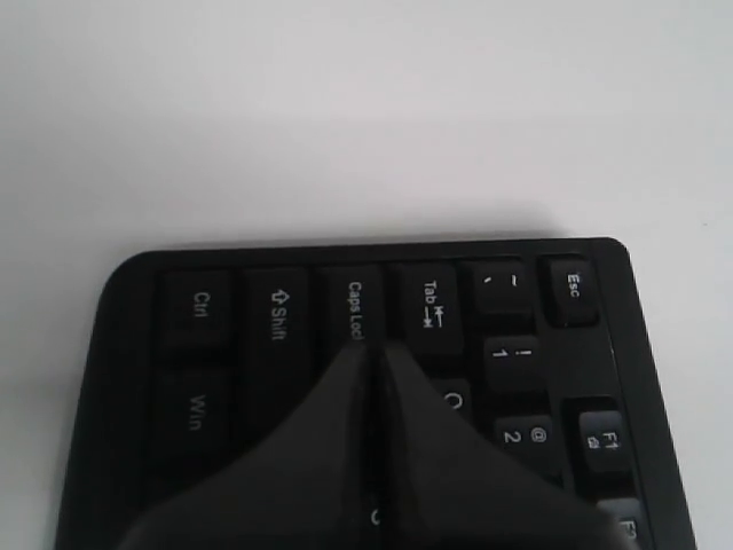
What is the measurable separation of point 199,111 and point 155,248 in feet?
0.151

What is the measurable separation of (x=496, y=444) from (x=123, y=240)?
11.2 centimetres

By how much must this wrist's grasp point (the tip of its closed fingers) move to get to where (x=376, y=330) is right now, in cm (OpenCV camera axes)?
(0.1, -1.4, 1.8)

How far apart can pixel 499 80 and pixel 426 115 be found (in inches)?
1.21

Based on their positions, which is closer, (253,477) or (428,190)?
(253,477)

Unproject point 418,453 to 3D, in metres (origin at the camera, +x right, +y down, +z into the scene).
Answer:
(0.007, 0.026, 0.072)

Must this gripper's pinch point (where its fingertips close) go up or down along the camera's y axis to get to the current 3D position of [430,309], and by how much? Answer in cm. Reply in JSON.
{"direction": "up", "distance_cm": 1.9}

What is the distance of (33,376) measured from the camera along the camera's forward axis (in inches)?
5.61

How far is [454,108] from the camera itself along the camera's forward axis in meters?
0.188

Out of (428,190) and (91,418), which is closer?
(91,418)

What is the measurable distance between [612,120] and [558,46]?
0.033 meters

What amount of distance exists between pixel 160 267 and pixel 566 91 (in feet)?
0.476

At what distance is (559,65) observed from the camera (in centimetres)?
20.0

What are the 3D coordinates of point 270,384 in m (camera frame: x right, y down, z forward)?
(-0.022, 0.031, 0.131)

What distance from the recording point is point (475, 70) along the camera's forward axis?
0.195 meters

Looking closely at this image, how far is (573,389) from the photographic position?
0.140 m

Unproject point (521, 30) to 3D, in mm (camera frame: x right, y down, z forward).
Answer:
(56, -79, 203)

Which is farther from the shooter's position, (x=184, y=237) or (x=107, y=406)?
(x=184, y=237)

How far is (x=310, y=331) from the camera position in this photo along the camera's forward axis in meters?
0.137

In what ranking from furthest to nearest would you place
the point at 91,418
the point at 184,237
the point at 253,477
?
the point at 184,237 > the point at 91,418 > the point at 253,477

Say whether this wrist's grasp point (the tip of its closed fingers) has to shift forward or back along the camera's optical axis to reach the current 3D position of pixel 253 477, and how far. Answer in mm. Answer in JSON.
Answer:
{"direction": "back", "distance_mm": 56}

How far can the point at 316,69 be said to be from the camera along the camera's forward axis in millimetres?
186

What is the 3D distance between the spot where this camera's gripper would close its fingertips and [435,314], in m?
0.032

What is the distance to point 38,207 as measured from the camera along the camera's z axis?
0.158m

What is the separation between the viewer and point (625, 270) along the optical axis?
15.4 centimetres

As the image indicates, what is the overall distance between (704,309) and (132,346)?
16.5cm

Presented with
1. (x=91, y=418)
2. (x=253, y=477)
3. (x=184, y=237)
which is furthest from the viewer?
(x=184, y=237)
